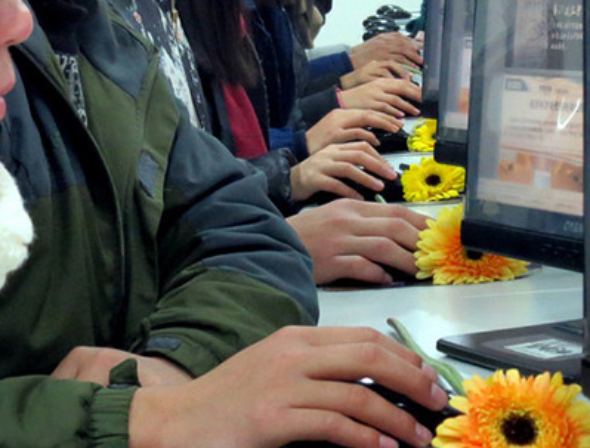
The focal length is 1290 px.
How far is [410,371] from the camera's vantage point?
0.97 m

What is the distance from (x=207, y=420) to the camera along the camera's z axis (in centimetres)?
97

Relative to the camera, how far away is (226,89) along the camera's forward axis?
2458 millimetres

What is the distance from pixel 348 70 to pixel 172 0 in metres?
1.51

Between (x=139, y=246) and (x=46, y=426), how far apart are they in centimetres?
38

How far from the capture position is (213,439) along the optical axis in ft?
3.16

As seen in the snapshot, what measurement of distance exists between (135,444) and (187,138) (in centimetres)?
54

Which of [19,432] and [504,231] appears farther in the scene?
[504,231]

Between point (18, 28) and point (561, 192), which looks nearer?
point (18, 28)

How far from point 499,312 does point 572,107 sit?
0.27m

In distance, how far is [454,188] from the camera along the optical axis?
2104mm

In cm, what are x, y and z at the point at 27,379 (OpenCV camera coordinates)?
(-21, 12, 104)

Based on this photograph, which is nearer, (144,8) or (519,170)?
(519,170)

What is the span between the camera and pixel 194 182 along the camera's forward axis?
1397 millimetres

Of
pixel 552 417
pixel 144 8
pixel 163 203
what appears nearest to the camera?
pixel 552 417

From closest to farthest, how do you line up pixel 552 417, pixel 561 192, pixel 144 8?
1. pixel 552 417
2. pixel 561 192
3. pixel 144 8

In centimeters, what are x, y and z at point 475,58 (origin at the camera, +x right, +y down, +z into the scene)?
(18, -17, 127)

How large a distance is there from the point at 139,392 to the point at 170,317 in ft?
0.71

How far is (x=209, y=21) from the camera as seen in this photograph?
8.06 ft

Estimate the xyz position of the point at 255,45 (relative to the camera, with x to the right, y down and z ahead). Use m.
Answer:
(-0.09, -0.42, 2.99)

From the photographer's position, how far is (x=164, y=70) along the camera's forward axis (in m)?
1.82

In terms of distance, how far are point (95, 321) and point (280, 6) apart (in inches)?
75.7

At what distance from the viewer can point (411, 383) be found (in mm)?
969
